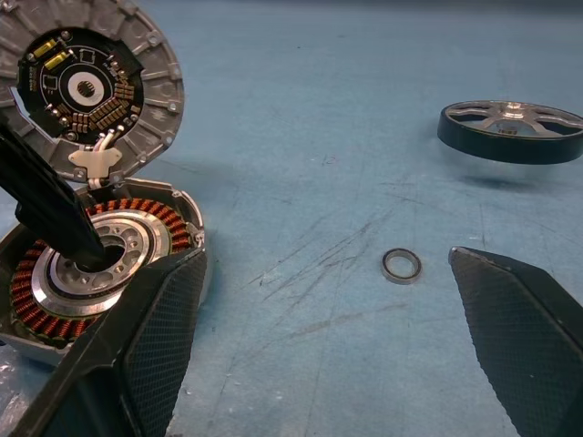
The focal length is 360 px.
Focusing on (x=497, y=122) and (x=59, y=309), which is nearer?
(x=59, y=309)

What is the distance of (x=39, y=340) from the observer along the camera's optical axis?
5.75 inches

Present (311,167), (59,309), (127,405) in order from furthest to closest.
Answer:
(311,167) > (59,309) > (127,405)

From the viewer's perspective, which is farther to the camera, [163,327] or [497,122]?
[497,122]

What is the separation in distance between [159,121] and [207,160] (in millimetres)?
72

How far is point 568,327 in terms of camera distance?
0.062 metres

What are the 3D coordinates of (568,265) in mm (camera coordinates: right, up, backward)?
(150, -25, -188)

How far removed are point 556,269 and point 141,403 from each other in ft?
0.681

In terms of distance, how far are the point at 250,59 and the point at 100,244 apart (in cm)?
27.6

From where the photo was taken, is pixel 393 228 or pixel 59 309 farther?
pixel 393 228

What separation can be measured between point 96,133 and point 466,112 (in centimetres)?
23.5

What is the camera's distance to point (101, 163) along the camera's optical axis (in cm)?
17.8

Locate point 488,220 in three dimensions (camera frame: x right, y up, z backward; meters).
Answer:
(0.119, -0.002, -0.210)

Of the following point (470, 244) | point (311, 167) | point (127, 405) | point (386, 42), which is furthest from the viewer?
point (386, 42)

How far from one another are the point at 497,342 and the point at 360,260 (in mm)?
114

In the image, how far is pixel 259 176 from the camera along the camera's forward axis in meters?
0.244

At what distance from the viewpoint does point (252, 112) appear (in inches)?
11.78

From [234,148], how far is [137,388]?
8.62 inches

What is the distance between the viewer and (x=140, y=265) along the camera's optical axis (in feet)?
0.535

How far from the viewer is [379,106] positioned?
0.973ft

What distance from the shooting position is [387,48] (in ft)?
1.210

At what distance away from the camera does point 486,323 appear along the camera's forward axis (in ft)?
0.280

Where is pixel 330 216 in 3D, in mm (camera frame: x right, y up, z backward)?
(26, 1, -217)
